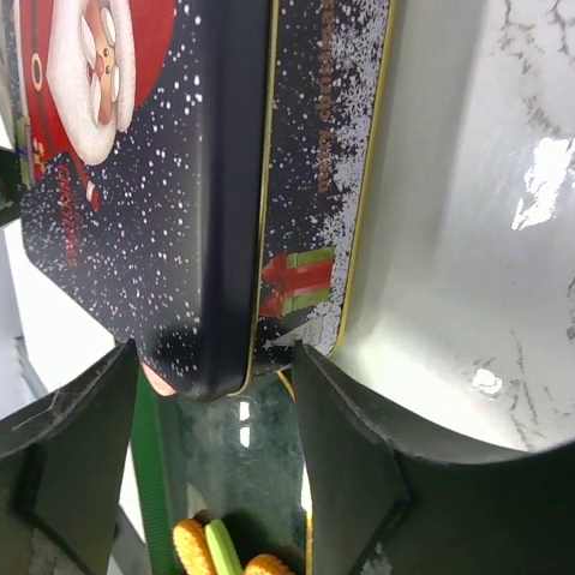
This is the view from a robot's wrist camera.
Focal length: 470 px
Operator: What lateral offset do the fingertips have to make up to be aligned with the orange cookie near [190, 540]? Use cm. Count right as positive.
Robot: -1.7
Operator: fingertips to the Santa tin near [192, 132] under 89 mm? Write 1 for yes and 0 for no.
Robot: 1
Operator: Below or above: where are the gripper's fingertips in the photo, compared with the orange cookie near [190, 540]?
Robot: above
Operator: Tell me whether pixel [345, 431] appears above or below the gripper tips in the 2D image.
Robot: below
